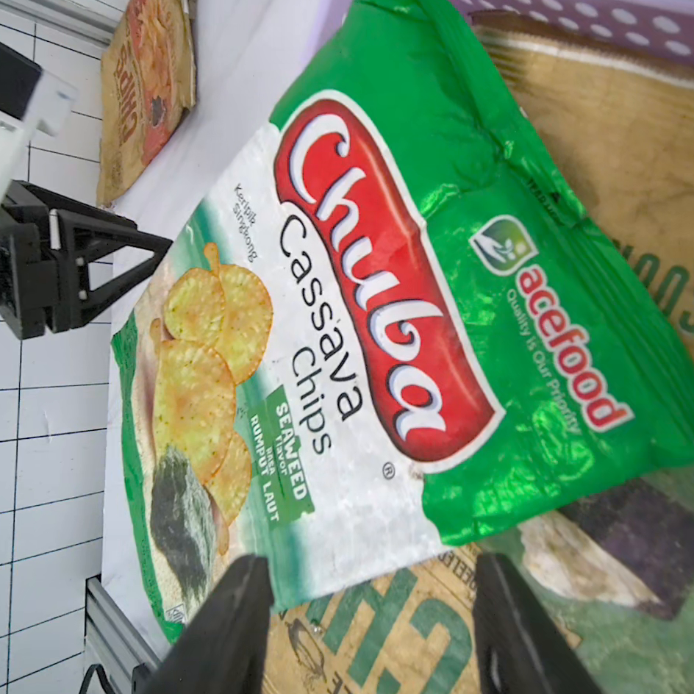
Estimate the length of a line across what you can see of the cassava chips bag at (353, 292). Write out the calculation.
Physical span ≈ 17.2 cm
Edge pixels: (282, 99), (447, 547)
Span in the image = √((447 - 282)² + (547 - 99)²) = 477 px
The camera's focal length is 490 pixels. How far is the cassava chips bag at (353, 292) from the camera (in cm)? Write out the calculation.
Distance = focal length × physical span / span in the image = 490 × 17.2 / 477 = 17.7 cm
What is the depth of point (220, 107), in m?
0.467
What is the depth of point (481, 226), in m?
0.146
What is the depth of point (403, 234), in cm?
16.4
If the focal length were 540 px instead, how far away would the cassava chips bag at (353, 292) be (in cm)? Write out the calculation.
Distance = focal length × physical span / span in the image = 540 × 17.2 / 477 = 19.5 cm
